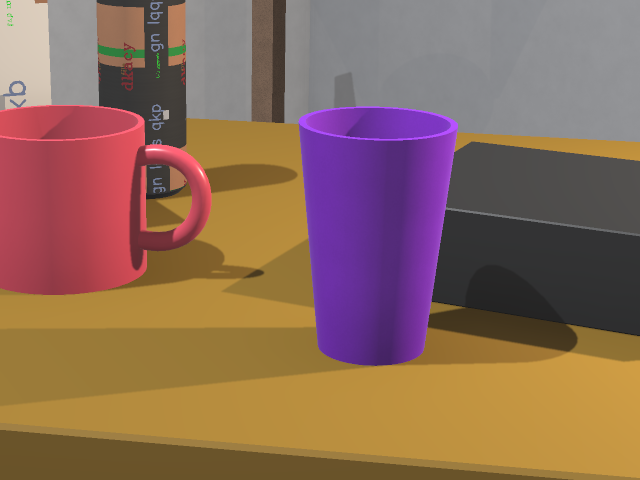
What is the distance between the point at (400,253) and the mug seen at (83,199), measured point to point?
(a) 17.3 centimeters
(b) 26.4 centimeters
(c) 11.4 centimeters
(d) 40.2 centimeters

a

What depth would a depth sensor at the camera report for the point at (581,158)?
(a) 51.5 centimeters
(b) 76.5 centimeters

b

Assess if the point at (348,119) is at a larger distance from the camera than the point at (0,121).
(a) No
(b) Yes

a

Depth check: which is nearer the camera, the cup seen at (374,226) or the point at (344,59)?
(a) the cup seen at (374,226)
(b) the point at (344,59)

a

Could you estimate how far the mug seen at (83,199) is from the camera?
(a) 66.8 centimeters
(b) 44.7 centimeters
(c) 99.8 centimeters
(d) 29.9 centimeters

a

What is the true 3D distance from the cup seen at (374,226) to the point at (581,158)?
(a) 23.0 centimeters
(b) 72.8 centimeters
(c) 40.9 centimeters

a

